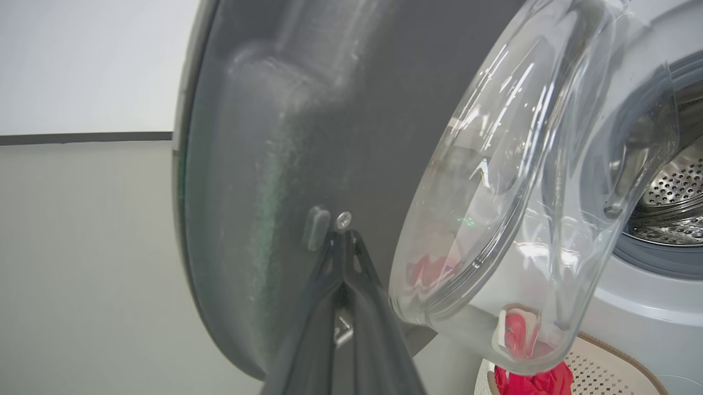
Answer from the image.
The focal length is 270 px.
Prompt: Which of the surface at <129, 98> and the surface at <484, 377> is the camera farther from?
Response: the surface at <129, 98>

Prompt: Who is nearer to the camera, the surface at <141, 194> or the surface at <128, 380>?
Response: the surface at <128, 380>

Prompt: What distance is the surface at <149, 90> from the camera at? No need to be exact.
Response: 105 cm

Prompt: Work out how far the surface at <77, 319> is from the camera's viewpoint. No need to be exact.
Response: 51 cm

